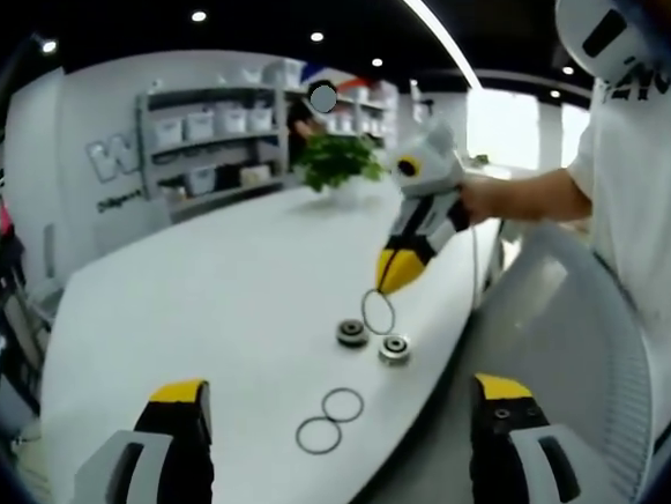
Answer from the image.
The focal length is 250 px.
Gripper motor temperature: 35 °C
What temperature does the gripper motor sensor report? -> The gripper motor sensor reports 35 °C.
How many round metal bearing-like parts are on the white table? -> Two
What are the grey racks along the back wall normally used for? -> Storing things
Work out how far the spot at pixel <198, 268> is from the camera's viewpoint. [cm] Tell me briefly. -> Maybe 54.9 centimeters.
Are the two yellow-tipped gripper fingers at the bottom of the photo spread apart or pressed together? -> Spread apart
